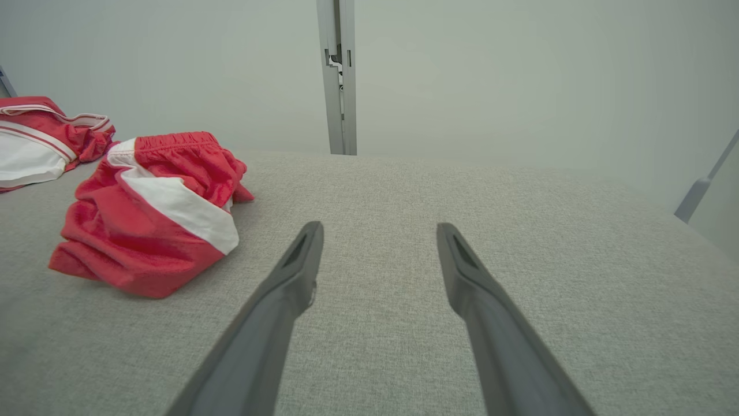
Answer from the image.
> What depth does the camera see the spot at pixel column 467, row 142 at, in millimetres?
737 millimetres
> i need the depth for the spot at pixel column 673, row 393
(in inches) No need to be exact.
7 inches
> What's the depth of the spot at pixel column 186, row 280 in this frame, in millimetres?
224 millimetres
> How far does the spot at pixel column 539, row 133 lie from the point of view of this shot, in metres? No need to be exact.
0.70 metres
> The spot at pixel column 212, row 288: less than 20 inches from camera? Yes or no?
yes
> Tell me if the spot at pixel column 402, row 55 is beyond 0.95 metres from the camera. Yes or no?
no
